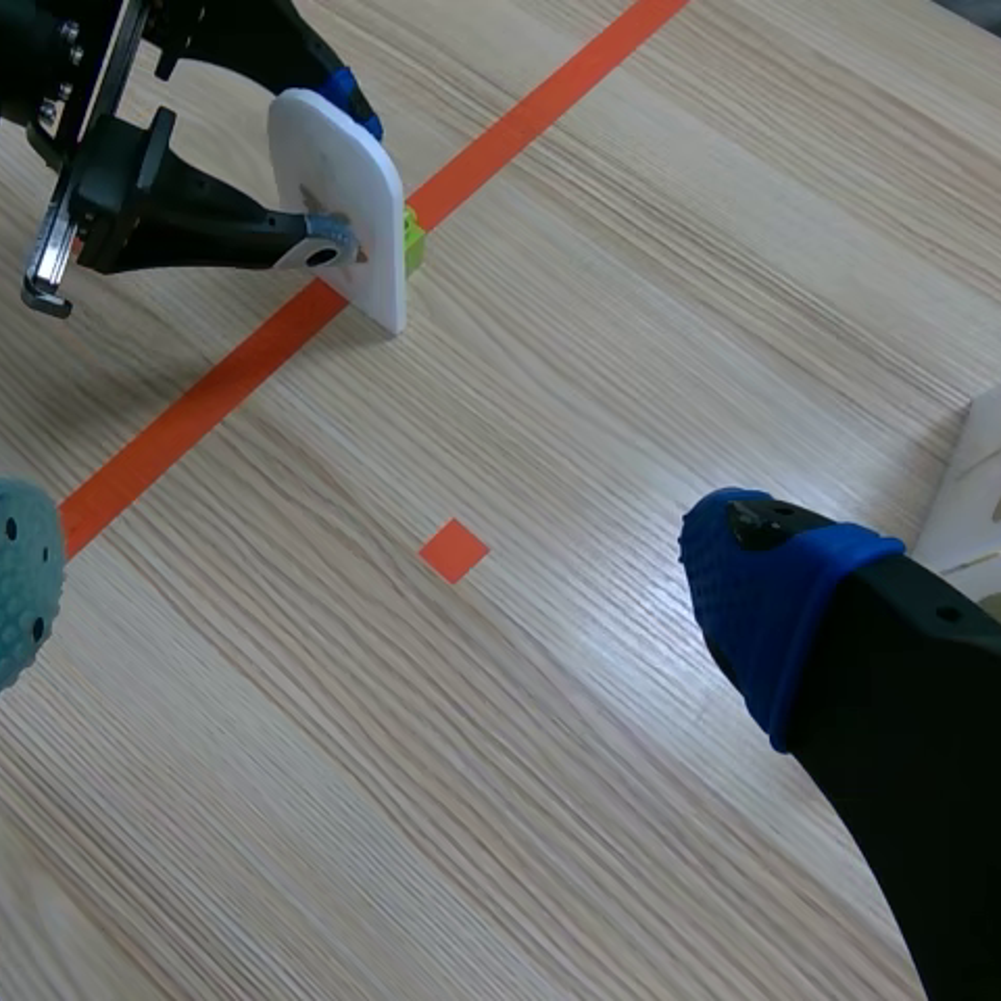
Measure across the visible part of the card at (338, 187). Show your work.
True size: about 9.3 cm
Edges: (288, 92), (406, 313)
Apparent size = sqrt((406 - 288)^2 + (313 - 92)^2) = 251 px
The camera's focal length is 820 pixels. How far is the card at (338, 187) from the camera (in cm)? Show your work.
Depth = focal length * true size / apparent size = 820 * 9.3 / 251 = 30.4 cm
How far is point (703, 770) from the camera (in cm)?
29.0
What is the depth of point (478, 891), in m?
0.273
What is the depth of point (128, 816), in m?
0.277
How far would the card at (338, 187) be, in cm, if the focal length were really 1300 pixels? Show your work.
Depth = focal length * true size / apparent size = 1300 * 9.3 / 251 = 48.2 cm
